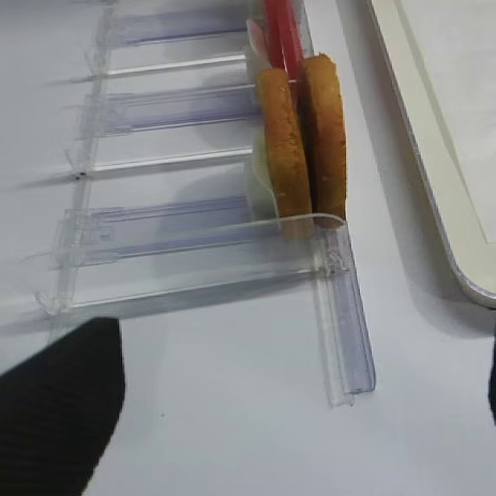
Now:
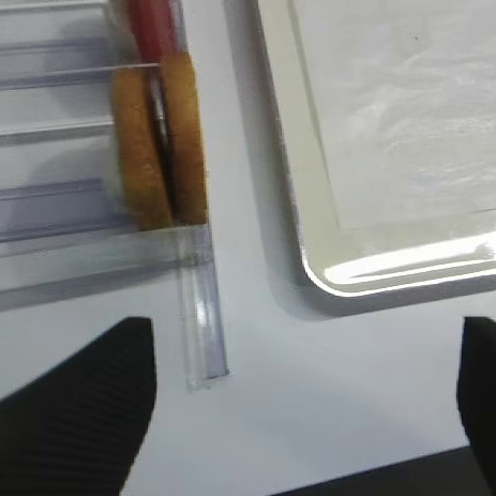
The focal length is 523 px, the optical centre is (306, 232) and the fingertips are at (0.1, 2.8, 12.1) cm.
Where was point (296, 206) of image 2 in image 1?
[437, 209]
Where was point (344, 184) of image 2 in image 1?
[487, 197]
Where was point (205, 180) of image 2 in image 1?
[345, 163]
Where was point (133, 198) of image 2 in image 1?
[276, 176]
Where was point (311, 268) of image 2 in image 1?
[460, 274]
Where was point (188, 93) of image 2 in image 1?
[330, 77]
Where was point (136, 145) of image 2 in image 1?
[282, 120]
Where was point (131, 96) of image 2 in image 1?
[277, 81]
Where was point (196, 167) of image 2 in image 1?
[338, 147]
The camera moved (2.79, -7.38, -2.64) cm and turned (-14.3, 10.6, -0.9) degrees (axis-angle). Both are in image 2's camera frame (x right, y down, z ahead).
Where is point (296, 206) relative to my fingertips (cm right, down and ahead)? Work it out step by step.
In image 1: (437, 209)
Lens distortion: small
With the camera's turn undone = (437, 209) rotated by (14.3, -10.6, 0.9) degrees = (342, 78)
Parallax in y = 78 − 206 = -128 px
Pixels from centre = 78 − 232 = -154 px
Depth = (focal length × move down − pixels from centre × move ahead) / parallax = (523 × (-7.38) − (-154) × (-2.64)) / (-128) = (-3859.74 − 406.56) / (-128) = -4266.3 / (-128) = 33.3 cm
Right of the camera = (x − centre x) × depth / focal length = (296 − 306) × 33.3 / 523 = -0.6 cm
Down from the camera = (y − centre y) × depth / focal length = (206 − 232) × 33.3 / 523 = -1.7 cm
Offset = (right, down, depth) − fingertips = (-0.6, -1.7, 33.3) − (0.1, 2.8, 12.1) = (-0.7, -4.5, 21.2) cm
Between the fingers? no
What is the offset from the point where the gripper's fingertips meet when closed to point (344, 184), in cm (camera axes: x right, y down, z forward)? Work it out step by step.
In image 1: (487, 197)
Lens distortion: small
With the camera's turn undone = (487, 197) rotated by (14.3, -10.6, 0.9) degrees = (391, 67)
Parallax in y = 67 − 184 = -117 px
Pixels from centre = 67 − 232 = -165 px
Depth = (focal length × move down − pixels from centre × move ahead) / parallax = (523 × (-7.38) − (-165) × (-2.64)) / (-117) = (-3859.74 − 435.6) / (-117) = -4295.34 / (-117) = 36.7 cm
Right of the camera = (x − centre x) × depth / focal length = (344 − 306) × 36.7 / 523 = 2.7 cm
Down from the camera = (y − centre y) × depth / focal length = (184 − 232) × 36.7 / 523 = -3.4 cm
Offset = (right, down, depth) − fingertips = (2.7, -3.4, 36.7) − (0.1, 2.8, 12.1) = (2.6, -6.2, 24.6) cm
Between the fingers? no
